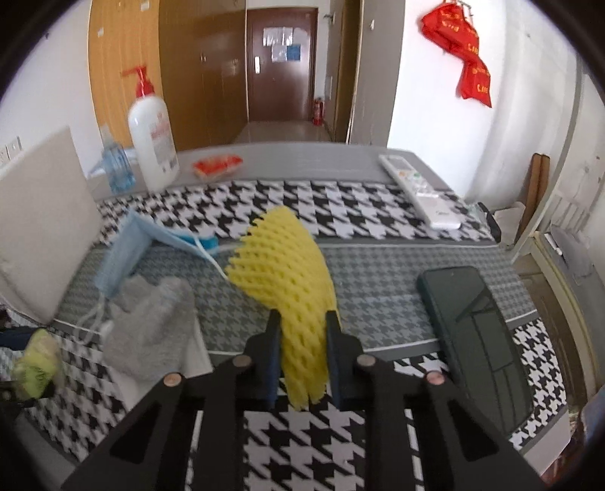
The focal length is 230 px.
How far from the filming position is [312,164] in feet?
1.127

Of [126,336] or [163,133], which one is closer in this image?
[126,336]

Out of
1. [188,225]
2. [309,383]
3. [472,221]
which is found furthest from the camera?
[472,221]

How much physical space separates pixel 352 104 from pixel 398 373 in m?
2.040

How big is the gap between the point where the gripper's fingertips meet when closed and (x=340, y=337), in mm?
37

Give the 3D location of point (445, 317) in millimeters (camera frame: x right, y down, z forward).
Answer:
(110, 46, 150)

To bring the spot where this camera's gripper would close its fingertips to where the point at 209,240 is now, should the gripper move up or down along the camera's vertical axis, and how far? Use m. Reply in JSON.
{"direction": "up", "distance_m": 0.052}

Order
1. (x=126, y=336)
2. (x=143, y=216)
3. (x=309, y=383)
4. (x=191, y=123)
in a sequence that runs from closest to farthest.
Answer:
1. (x=309, y=383)
2. (x=126, y=336)
3. (x=143, y=216)
4. (x=191, y=123)

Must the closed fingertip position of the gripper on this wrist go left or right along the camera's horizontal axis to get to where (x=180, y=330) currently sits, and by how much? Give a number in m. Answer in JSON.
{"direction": "left", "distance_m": 0.077}

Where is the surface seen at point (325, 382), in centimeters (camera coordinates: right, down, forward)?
(1.1, 6.1, 10.2)

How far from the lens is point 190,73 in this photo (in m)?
1.110

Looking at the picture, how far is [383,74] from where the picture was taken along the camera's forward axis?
97.5 centimetres

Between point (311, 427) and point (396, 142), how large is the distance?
4.367 ft

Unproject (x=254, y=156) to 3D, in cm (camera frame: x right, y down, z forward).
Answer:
(-8.3, -17.3, 36.5)

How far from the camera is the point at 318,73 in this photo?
2668mm

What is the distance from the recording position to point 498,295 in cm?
17.5

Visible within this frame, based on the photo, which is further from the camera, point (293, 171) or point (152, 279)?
point (293, 171)

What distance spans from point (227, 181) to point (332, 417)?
302 mm

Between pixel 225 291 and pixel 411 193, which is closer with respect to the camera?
pixel 225 291

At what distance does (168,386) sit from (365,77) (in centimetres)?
185.8

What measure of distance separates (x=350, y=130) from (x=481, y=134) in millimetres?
1122

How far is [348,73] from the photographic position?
1862 millimetres

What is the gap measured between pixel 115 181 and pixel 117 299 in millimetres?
281

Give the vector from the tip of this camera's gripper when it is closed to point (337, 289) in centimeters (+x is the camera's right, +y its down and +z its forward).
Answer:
(2.7, -1.1, 5.4)

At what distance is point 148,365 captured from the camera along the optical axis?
4.16 inches

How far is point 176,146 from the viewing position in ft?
3.906

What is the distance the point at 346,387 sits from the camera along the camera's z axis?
6.9 cm
